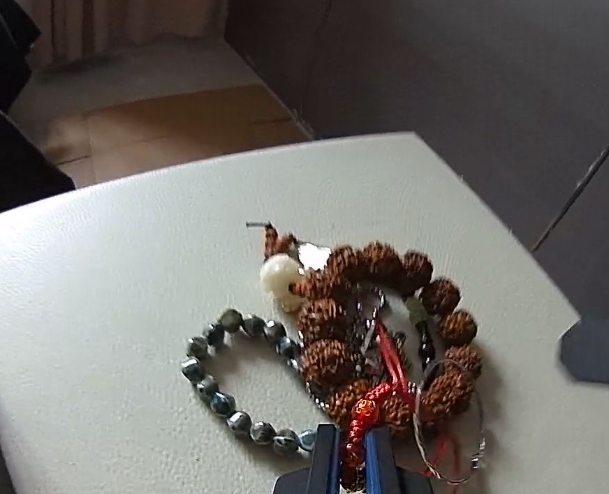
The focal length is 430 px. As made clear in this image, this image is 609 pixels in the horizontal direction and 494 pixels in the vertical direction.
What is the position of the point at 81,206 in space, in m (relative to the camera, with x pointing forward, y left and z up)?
(0.216, 0.124, 0.027)

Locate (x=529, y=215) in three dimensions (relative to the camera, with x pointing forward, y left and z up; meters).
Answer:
(0.602, -0.343, 0.059)

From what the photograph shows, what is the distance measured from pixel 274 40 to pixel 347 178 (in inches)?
43.65

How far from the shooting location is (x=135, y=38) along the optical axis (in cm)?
131.2

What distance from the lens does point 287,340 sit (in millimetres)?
175

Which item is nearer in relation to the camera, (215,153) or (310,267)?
(310,267)

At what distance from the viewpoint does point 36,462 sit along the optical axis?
0.407ft

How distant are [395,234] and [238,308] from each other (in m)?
0.10

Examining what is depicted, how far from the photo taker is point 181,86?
1.23 m

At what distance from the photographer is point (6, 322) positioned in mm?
161

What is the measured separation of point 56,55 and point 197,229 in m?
1.40

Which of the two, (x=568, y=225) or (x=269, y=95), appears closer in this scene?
(x=568, y=225)

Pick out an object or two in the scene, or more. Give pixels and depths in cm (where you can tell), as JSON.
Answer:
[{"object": "white table", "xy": [67, 273], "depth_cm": 18.5}, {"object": "thin silver hoop", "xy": [451, 434]}, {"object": "brown seed-bead bracelet", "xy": [388, 322]}, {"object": "dark green bead bracelet", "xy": [235, 385]}, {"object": "red beaded bracelet", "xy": [362, 427]}]

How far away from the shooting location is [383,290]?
18.6 centimetres

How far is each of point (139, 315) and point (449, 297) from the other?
139 mm

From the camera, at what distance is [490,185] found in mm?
660

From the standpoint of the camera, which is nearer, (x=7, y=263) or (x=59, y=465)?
(x=59, y=465)

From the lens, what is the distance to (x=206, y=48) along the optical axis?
57.09 inches
